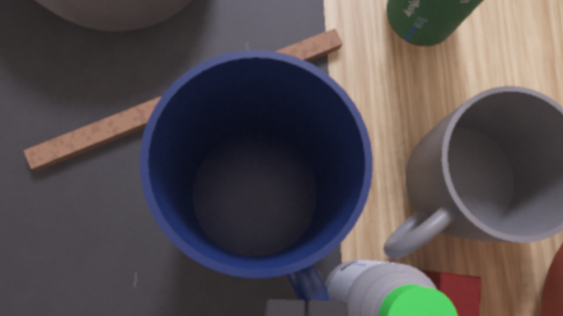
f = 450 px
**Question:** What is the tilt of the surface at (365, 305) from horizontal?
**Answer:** roughly 65 deg

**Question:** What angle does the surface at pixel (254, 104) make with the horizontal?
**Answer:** roughly 89 deg

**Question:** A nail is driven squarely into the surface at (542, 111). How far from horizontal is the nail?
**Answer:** roughly 1 deg

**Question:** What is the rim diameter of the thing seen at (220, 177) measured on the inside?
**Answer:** roughly 3.3 inches

